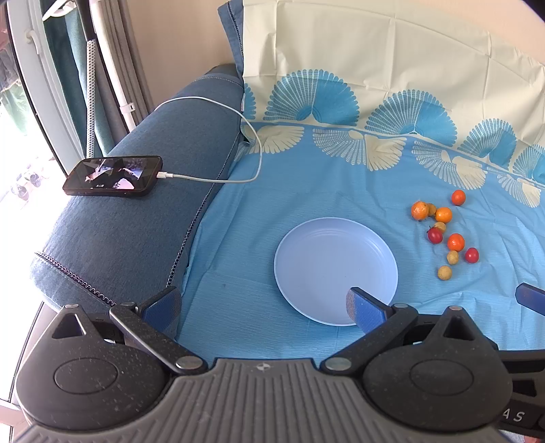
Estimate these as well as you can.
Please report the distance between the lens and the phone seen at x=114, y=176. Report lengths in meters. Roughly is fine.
Looks like 0.30 meters.
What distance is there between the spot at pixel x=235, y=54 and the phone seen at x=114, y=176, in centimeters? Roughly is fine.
It comes to 51 centimeters.
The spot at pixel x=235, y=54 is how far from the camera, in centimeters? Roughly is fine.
It's roughly 58 centimeters from the lens.
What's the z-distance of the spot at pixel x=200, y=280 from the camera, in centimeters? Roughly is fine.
It's 38 centimeters away.
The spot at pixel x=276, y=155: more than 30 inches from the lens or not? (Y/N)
N
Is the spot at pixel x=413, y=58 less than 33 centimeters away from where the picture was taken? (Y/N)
N
